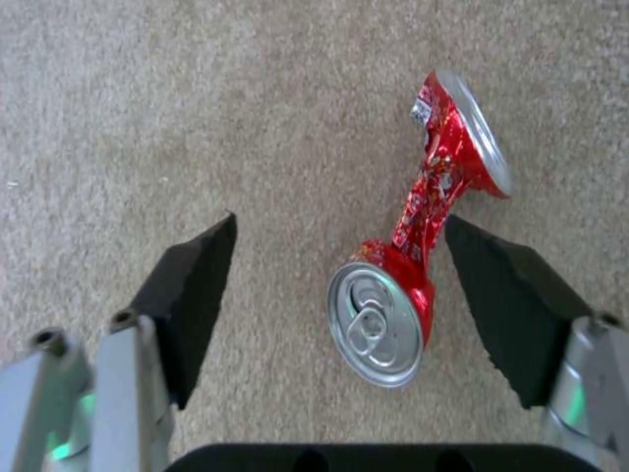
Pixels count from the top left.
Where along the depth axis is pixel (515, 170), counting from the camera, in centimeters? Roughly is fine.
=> 16 cm
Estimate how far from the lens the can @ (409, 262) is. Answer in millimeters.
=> 153 mm
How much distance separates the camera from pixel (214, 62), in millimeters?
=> 218 mm
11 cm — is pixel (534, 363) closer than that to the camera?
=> Yes
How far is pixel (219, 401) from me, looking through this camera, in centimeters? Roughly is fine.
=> 21 cm
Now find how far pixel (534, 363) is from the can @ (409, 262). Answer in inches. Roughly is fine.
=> 3 in
